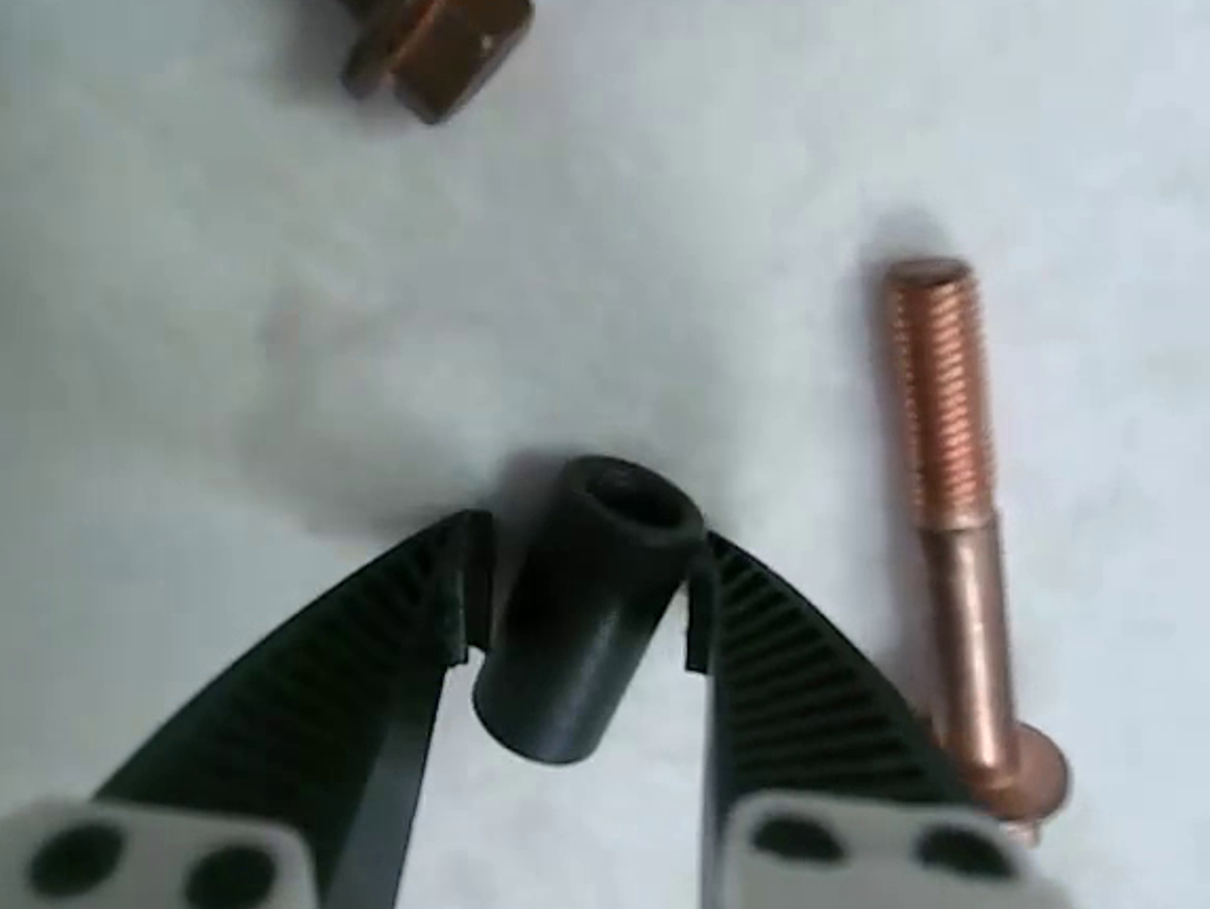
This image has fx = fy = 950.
open gripper how much for the gripped sleeve? A rough figure will do. Spell it out.
=> two centimetres
What's the physical length of the gripped sleeve? A rough figure will do. Spell it out.
=> four centimetres
How much is the distance from the copper bolt at (960,538) to the gripped sleeve at (578,667)? A rough figure will do. Spell it out.
=> five centimetres
